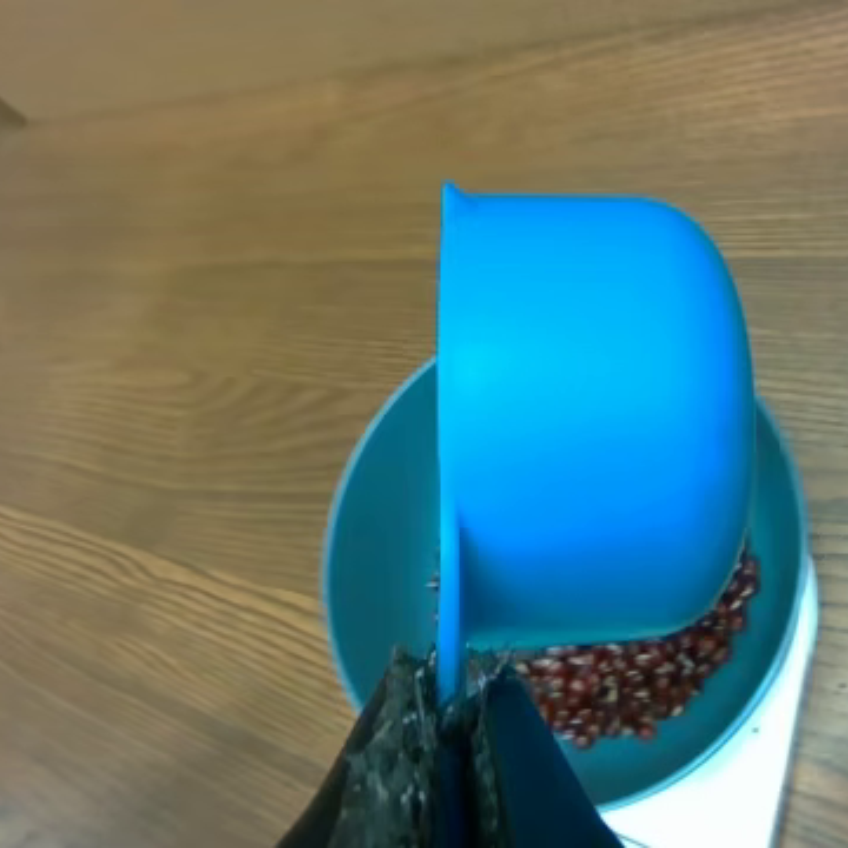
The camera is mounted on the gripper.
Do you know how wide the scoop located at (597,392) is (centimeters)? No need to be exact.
About 5 centimeters across.

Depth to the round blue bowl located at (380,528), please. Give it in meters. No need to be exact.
Around 0.30 meters.

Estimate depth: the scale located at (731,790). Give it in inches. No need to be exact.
The depth is 11 inches.

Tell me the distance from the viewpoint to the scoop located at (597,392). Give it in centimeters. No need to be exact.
The scoop located at (597,392) sits about 11 centimeters away.

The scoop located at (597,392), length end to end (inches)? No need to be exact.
I make the scoop located at (597,392) about 3 inches.

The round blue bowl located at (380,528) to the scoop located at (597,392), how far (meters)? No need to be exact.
Straight line: 0.21 meters.

